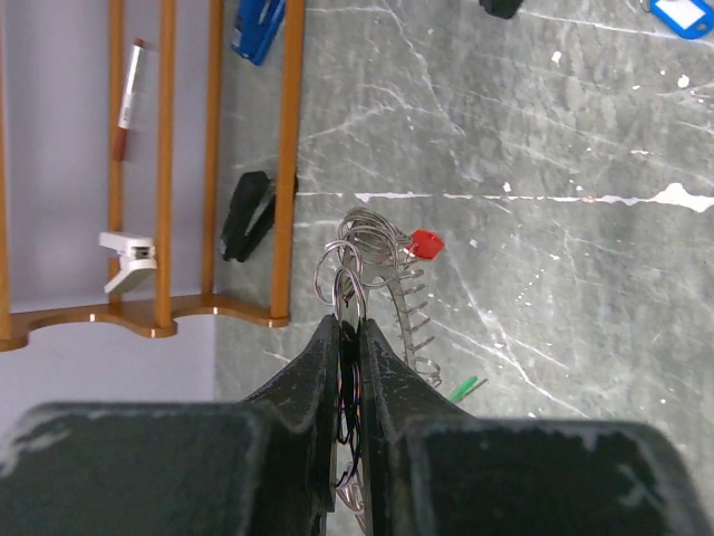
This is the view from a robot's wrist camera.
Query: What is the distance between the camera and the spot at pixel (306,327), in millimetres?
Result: 568 millimetres
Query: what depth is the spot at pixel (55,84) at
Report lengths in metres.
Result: 0.504 metres
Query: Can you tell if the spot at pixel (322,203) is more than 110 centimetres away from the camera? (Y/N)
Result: N
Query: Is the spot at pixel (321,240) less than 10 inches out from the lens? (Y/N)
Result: N
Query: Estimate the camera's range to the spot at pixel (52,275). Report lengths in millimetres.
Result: 534 millimetres
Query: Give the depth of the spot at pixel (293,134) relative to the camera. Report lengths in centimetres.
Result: 54.8 centimetres
